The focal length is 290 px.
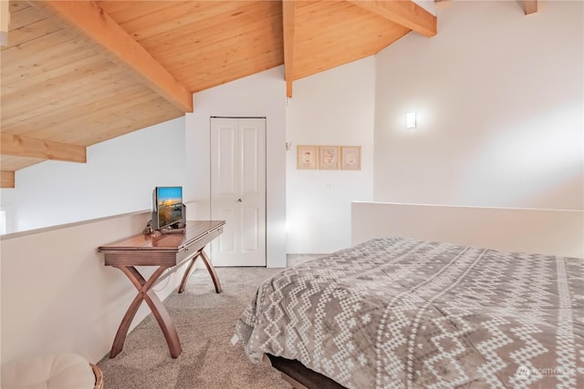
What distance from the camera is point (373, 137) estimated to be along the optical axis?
176 inches

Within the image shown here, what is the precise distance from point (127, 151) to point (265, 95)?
2.41 metres

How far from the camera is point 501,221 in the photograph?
2.72m

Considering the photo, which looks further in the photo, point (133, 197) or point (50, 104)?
point (133, 197)

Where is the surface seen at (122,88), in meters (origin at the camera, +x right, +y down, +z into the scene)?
(-1.81, -1.13, 3.09)

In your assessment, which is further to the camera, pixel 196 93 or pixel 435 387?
pixel 196 93

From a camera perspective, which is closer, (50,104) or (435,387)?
(435,387)

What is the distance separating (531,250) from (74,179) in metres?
5.94

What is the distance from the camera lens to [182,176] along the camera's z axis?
4.54 meters

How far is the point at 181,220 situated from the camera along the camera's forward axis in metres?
2.59

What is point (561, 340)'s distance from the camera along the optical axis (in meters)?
0.84

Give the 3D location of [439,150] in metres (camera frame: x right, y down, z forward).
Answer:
(1.94, -0.58, 3.80)

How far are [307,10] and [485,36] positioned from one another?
2.15 m

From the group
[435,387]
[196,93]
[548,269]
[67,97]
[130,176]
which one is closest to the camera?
[435,387]

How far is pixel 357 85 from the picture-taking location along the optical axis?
4.46 meters

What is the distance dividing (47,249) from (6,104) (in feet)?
7.14

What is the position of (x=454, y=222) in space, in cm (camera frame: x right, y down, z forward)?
(166, 29, 295)

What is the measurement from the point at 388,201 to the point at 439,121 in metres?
1.29

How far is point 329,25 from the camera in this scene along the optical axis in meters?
3.30

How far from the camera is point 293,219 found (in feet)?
15.1

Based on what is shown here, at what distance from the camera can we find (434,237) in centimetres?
305

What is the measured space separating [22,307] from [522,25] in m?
4.79

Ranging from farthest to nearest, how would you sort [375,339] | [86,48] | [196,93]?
1. [196,93]
2. [86,48]
3. [375,339]
